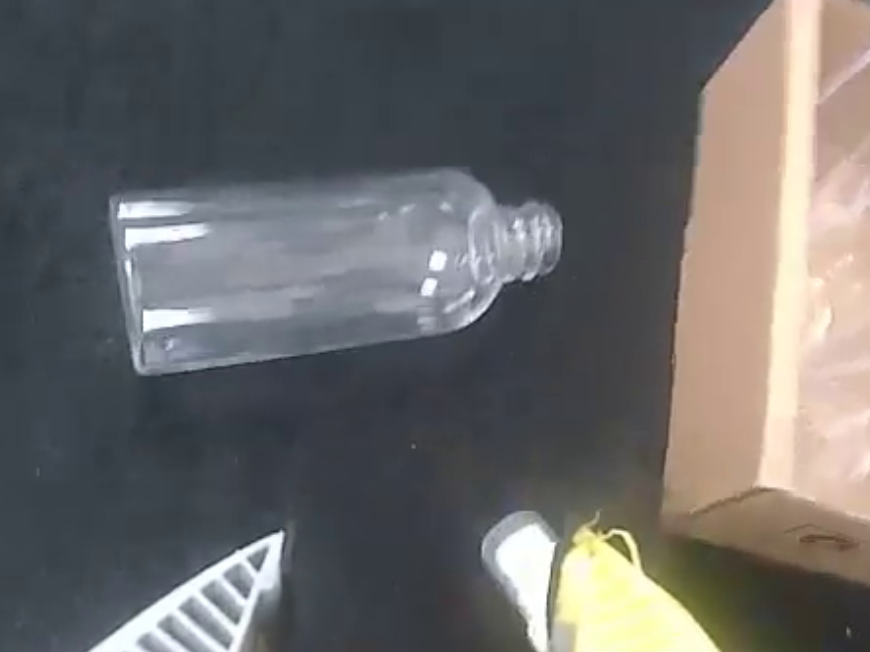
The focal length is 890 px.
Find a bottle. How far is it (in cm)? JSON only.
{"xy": [240, 275], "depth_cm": 21.1}
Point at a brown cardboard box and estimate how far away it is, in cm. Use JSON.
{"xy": [745, 465], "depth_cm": 20.9}
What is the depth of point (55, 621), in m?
0.21
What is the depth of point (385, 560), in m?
0.23
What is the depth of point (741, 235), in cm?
24.3
